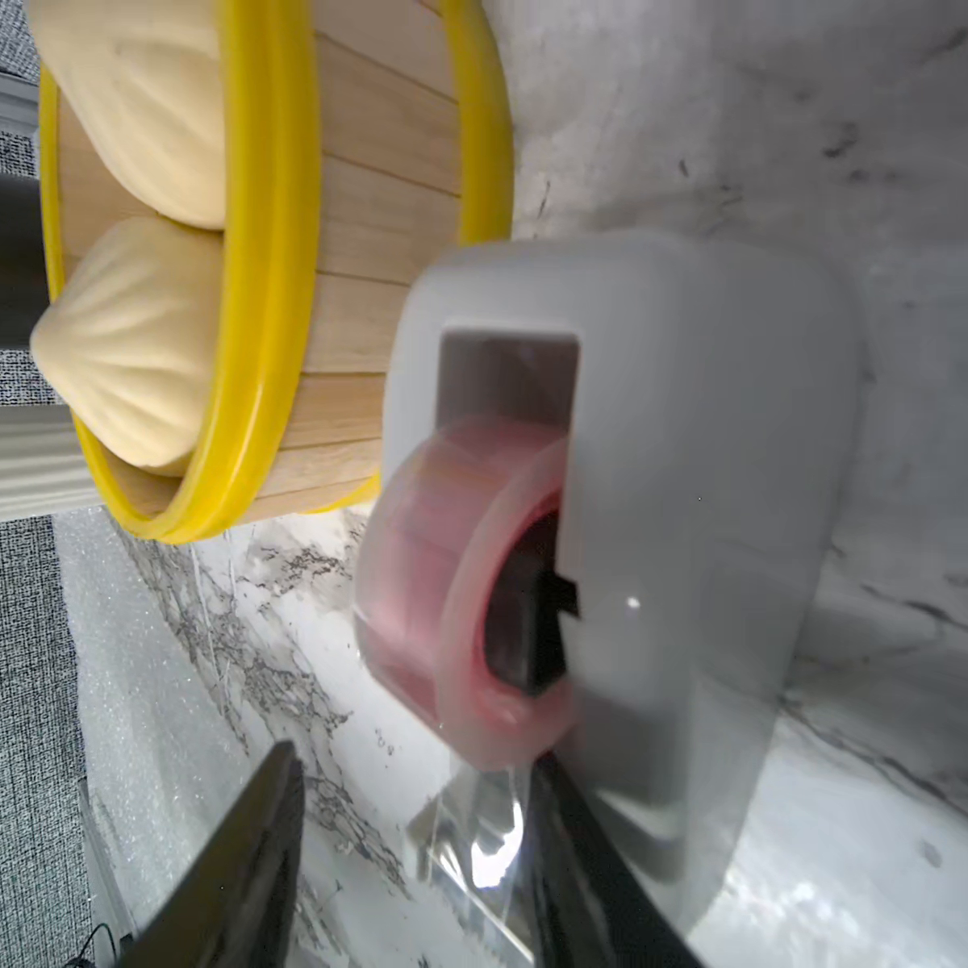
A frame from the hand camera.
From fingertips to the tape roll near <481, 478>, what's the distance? 2.3 in
